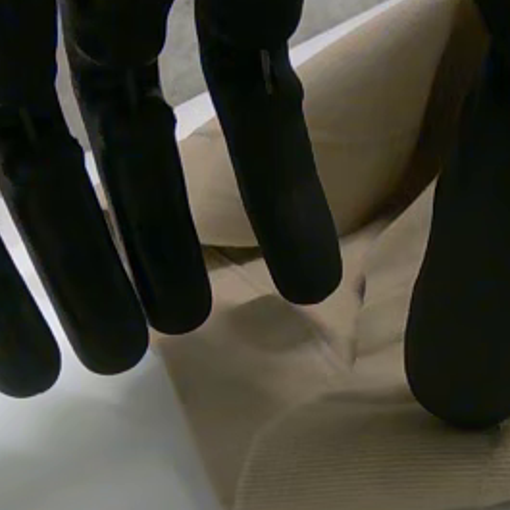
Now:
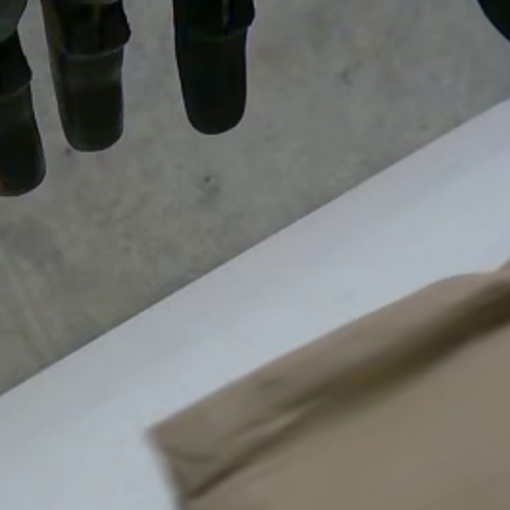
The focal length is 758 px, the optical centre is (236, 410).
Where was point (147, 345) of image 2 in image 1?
hidden
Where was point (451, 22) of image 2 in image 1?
out of view
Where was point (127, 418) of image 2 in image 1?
hidden
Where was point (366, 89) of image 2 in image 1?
out of view
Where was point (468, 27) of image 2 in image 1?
out of view
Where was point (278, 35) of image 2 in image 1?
out of view
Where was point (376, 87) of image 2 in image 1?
out of view
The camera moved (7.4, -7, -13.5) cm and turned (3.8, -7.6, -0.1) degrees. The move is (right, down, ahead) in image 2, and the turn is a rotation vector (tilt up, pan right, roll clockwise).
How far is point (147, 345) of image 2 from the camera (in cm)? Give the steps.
In image 1: hidden, so can't triangulate
Depth by eye ~ 59.5 cm
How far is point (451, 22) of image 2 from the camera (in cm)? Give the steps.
In image 1: out of view, so can't triangulate
Depth by eye ~ 84.1 cm
